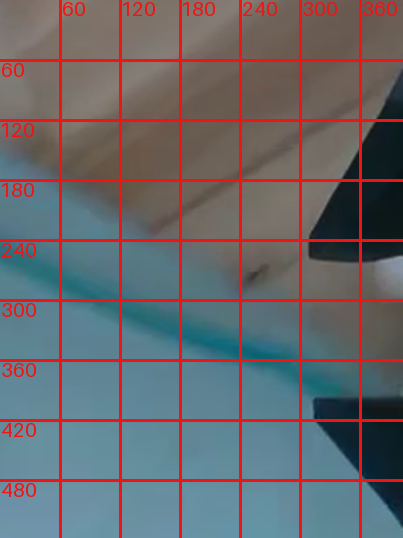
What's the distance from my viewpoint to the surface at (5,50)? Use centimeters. 18.8 centimeters
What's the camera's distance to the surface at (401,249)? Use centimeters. 9.9 centimeters
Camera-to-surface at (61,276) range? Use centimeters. 18.3 centimeters
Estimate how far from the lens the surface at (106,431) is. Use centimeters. 17.8 centimeters
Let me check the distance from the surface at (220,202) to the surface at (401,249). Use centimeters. 7.7 centimeters
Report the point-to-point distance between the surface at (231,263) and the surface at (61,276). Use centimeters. 4.9 centimeters
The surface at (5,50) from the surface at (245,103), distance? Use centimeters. 6.9 centimeters
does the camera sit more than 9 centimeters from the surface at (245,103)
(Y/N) Y
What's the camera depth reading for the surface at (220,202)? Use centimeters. 17.1 centimeters
